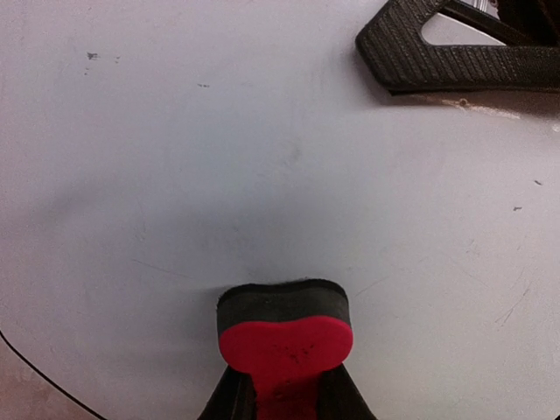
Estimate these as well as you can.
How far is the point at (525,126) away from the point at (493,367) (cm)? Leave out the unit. 9.0
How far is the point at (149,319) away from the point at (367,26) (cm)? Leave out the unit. 12.2
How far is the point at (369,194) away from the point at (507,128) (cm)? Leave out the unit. 4.6
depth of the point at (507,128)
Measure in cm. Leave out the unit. 6.9
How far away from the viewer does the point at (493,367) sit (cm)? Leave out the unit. 9.1
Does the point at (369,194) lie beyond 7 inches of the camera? No.
